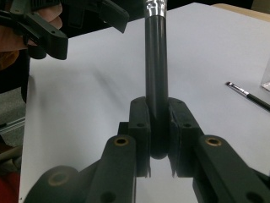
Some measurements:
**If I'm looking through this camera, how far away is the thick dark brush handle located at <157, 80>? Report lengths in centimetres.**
8.2cm

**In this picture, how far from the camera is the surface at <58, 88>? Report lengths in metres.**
0.316m

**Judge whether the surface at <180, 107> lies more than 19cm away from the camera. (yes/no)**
No

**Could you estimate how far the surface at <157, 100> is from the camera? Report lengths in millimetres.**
84mm

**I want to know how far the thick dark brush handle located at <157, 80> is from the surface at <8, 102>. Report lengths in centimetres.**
163.9cm

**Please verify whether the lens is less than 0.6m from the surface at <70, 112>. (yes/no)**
Yes

